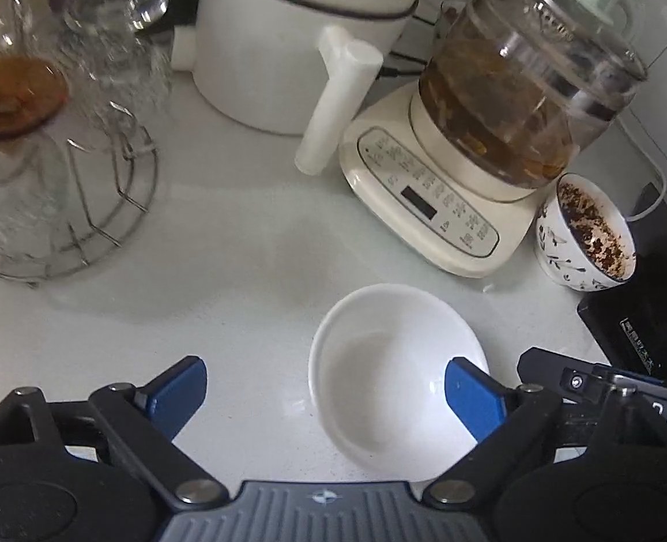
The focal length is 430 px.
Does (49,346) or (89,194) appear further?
(89,194)

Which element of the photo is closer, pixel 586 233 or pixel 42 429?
pixel 42 429

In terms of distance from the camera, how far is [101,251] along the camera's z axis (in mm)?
258

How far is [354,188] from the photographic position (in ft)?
1.069

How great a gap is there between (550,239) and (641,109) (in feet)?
1.893

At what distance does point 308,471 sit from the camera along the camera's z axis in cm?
24.6

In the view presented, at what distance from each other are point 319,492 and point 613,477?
5.0 centimetres

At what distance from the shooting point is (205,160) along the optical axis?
0.321 metres

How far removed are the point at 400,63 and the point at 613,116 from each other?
0.896ft

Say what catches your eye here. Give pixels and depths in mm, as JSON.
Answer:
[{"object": "pale stone table", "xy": [224, 270], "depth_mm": 286}]

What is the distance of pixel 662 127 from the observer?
2.070ft

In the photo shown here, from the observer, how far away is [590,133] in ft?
0.948

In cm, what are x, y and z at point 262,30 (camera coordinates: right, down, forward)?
(-4.8, -16.4, 26.1)

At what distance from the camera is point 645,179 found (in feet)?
2.064

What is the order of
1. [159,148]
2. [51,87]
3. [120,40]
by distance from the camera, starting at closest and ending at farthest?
1. [51,87]
2. [120,40]
3. [159,148]

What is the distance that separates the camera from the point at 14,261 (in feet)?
0.755

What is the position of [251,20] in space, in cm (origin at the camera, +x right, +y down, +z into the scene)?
(-5.6, -17.1, 25.7)

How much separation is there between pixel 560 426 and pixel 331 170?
0.994ft
